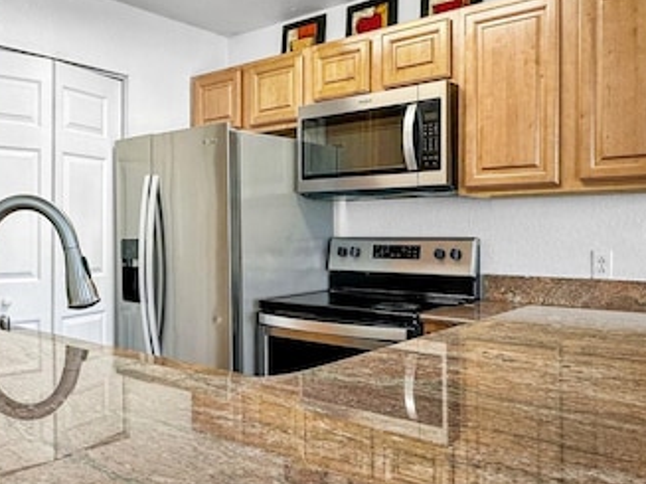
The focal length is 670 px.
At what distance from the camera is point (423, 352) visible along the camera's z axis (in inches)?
41.7

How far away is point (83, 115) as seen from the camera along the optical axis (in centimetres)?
346

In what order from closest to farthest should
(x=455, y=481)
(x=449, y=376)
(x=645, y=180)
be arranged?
(x=455, y=481)
(x=449, y=376)
(x=645, y=180)

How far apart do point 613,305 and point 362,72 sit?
1.49 m

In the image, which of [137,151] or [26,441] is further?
[137,151]

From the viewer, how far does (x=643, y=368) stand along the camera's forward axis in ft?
3.29

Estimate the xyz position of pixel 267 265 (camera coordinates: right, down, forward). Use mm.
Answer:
(-271, 118, 3193)

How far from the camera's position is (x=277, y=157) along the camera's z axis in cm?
331

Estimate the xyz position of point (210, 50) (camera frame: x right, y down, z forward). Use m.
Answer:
(-0.70, -1.16, 4.15)

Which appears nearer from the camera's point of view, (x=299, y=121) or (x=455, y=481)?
(x=455, y=481)

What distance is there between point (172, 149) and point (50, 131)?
2.05 ft

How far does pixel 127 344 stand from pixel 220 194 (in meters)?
1.02

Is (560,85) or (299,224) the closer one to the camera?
(560,85)

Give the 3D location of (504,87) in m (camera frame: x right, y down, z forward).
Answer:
(0.70, -0.59, 2.77)

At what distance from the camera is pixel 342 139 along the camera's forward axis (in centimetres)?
318

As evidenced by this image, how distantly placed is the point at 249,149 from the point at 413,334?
47.4 inches

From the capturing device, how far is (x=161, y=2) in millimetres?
3644

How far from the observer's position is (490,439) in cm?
56

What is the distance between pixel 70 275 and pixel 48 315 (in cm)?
224

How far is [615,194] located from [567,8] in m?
0.72

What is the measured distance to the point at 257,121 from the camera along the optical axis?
3581 millimetres

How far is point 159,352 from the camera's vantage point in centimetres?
317

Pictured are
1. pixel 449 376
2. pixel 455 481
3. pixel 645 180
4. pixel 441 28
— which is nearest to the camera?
pixel 455 481
